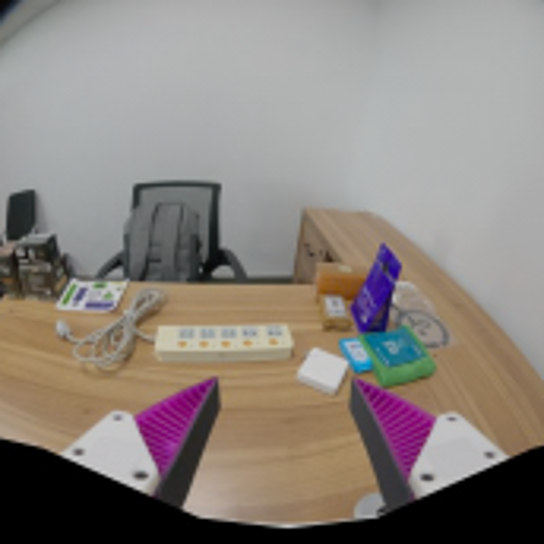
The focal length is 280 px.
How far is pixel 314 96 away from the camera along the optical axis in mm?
1443

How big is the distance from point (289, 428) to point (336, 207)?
1689mm

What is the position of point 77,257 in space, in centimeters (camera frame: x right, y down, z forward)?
(-144.8, -11.3, 167.2)

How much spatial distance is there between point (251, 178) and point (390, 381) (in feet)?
4.88

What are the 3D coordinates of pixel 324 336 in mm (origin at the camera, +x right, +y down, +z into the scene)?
(114, 143, 593)

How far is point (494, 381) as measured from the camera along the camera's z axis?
46.9cm

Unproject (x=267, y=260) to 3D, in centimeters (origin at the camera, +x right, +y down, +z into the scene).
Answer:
(-3.5, -8.0, 198.8)

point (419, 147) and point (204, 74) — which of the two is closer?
point (419, 147)

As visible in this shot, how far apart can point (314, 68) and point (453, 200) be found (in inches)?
45.43

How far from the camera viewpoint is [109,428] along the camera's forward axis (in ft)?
0.26

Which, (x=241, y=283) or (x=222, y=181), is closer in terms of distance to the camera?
(x=241, y=283)

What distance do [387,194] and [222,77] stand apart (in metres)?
1.17

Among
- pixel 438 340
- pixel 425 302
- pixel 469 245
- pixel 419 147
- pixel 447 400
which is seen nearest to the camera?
pixel 447 400

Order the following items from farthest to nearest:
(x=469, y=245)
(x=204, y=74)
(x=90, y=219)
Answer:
(x=90, y=219)
(x=204, y=74)
(x=469, y=245)

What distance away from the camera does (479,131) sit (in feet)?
2.39

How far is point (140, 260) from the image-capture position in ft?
3.29

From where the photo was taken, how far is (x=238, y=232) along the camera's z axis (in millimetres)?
1840

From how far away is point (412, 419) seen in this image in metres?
0.10

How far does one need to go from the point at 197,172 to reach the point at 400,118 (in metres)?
1.22

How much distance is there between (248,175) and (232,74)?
26.14 inches

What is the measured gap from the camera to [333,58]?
1.31m

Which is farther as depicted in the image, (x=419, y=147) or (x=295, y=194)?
(x=295, y=194)

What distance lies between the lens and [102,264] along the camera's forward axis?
1.74 m
